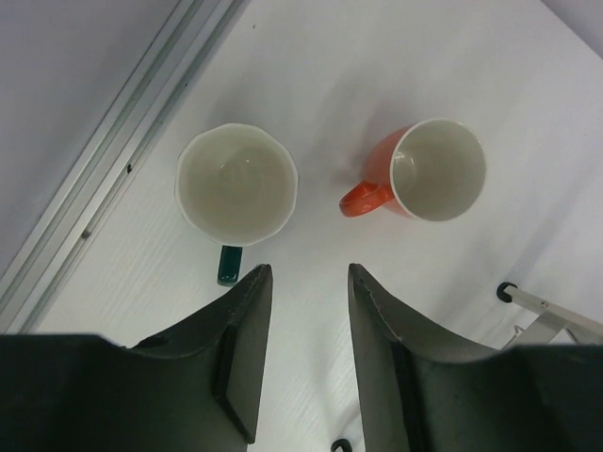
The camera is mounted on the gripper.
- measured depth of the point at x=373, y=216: 38.1 cm
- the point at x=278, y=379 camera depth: 38.6 cm
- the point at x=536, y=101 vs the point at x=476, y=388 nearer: the point at x=476, y=388
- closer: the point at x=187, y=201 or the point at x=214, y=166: the point at x=187, y=201
